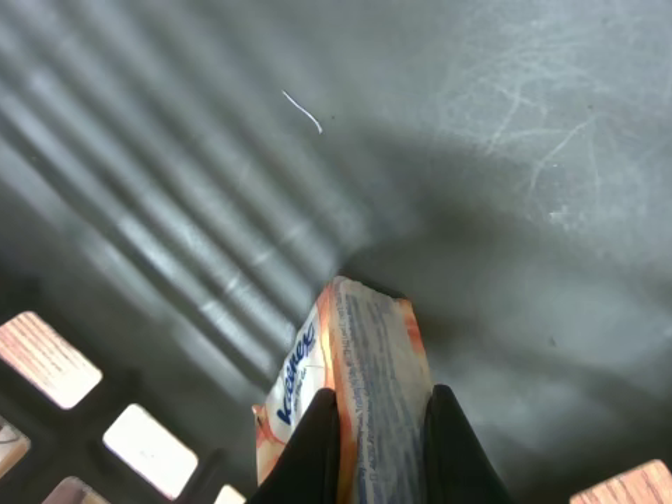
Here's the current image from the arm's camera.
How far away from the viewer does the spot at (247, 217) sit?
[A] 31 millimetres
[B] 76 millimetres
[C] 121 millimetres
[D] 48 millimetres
[C]

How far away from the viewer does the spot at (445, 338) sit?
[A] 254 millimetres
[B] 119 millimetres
[B]

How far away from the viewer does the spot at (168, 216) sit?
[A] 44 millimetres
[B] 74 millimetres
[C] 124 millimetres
[C]

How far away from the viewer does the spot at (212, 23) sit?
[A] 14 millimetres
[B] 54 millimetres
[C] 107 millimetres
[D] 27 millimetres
[C]

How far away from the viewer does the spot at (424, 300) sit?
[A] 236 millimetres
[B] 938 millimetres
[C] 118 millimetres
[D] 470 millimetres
[C]

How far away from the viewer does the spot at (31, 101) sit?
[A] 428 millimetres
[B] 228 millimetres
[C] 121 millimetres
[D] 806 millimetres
[C]

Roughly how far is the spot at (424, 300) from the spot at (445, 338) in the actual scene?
12 millimetres

